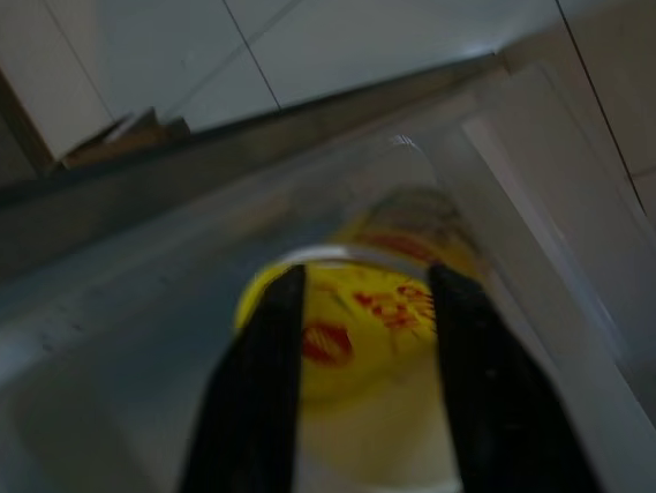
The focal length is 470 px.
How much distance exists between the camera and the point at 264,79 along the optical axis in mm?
1061

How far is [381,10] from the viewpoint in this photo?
0.889 metres

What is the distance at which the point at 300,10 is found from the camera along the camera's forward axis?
3.162ft

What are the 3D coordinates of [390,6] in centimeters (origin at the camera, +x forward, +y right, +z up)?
(87.7, 12.0, 46.0)

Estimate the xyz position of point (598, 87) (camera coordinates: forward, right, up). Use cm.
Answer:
(76.0, 45.5, 26.8)

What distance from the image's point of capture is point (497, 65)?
77.3cm

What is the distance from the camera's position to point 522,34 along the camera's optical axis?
78.7cm

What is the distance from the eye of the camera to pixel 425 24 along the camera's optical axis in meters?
0.858

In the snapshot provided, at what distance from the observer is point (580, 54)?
0.757 meters

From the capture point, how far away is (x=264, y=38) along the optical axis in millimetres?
1024

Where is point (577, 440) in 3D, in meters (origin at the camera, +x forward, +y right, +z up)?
(0.072, 0.039, -0.030)

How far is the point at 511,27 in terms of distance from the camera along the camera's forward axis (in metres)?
0.792
